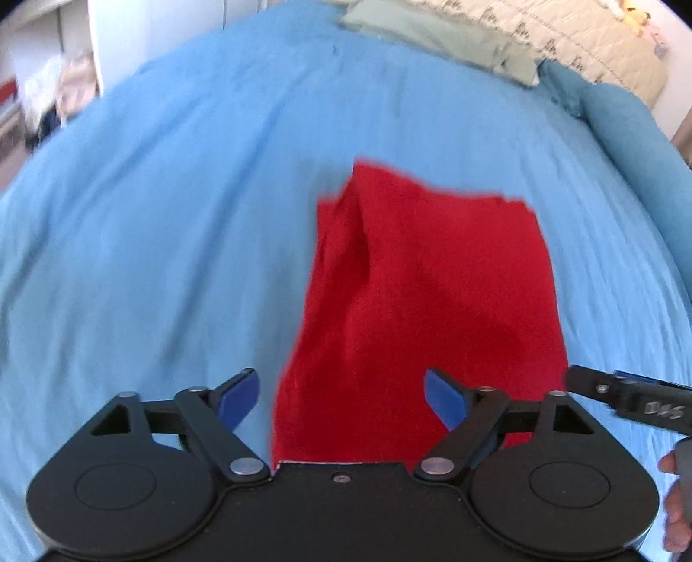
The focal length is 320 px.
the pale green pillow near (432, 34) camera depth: 706 mm
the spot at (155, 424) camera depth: 82 mm
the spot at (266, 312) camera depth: 219 mm
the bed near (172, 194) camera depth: 255 mm
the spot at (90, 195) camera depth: 232 mm
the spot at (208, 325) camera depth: 206 mm
